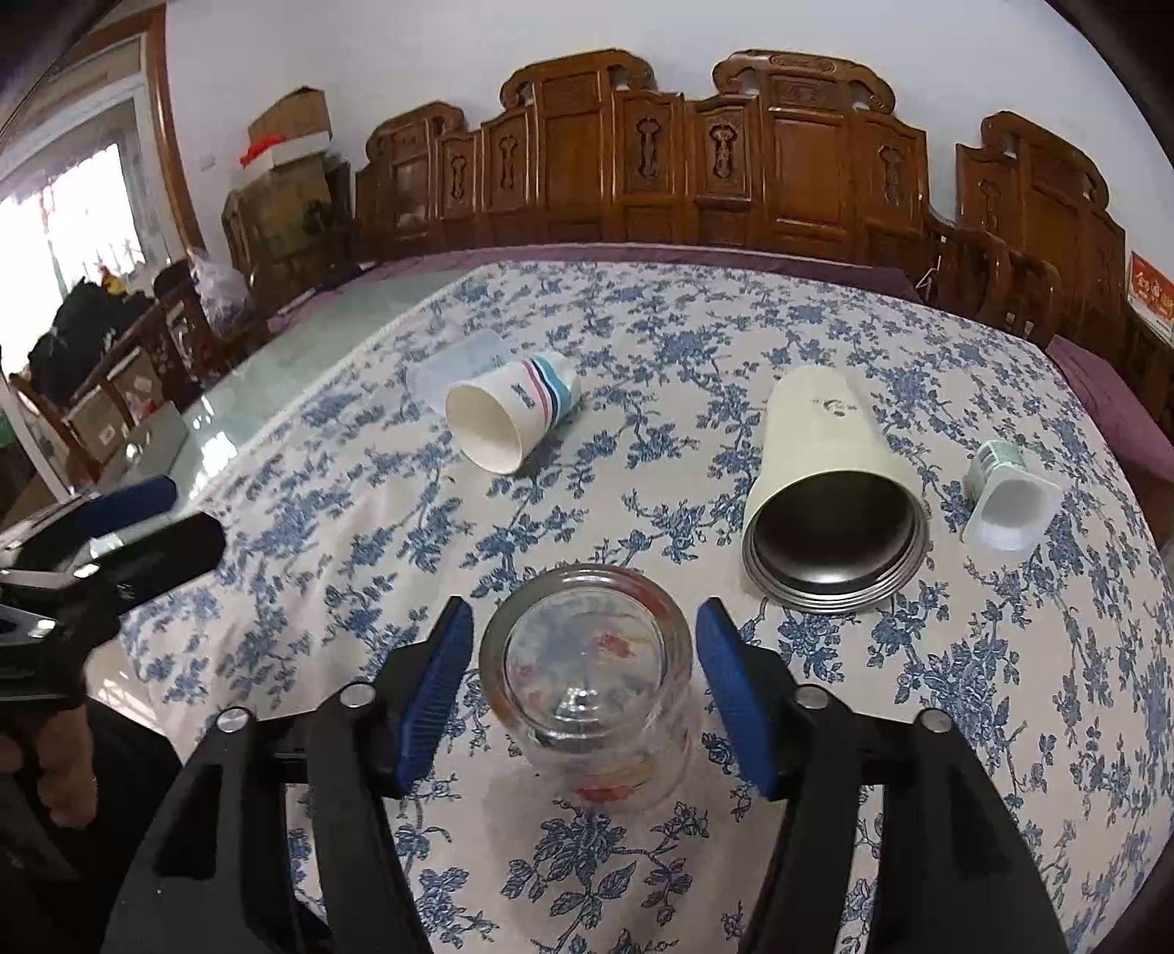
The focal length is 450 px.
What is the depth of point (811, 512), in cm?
21.2
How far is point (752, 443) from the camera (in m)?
0.310
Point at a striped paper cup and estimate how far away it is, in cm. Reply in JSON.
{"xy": [511, 419], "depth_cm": 27.8}
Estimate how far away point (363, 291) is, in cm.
83.2
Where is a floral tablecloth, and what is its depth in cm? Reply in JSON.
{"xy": [734, 353], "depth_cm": 40.8}
